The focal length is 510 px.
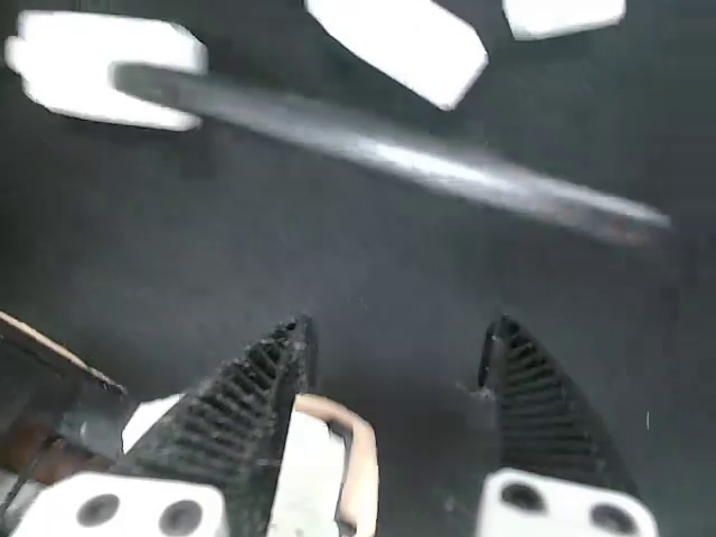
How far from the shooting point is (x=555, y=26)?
0.172 metres

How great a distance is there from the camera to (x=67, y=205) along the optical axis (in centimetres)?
19.9

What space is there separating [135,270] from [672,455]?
0.874 ft

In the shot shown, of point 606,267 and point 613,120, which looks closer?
point 613,120

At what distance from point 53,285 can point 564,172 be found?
0.691 feet

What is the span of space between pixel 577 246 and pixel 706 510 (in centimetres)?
17.9

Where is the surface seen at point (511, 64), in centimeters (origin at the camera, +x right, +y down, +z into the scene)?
(5.6, -6.8, 17.8)

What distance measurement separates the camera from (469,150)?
0.189m

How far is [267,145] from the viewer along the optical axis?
189mm

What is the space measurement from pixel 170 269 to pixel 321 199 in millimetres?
70

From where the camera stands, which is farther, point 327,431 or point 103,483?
point 327,431

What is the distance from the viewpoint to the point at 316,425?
0.790 feet

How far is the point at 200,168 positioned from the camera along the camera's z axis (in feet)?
0.634

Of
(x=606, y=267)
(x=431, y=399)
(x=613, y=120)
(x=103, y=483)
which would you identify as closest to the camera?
(x=103, y=483)

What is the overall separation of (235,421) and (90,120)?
145mm

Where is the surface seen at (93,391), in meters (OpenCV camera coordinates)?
(-0.119, 0.060, 0.235)

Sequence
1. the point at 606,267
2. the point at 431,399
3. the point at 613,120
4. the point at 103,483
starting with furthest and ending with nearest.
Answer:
the point at 431,399
the point at 606,267
the point at 613,120
the point at 103,483

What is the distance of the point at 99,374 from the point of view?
0.231 metres

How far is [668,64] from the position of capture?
0.583ft

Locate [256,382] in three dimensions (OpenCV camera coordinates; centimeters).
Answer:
(-1.9, 2.4, 10.1)

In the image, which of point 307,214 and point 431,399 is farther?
point 431,399

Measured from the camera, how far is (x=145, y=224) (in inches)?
7.96

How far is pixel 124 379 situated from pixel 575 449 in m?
0.205
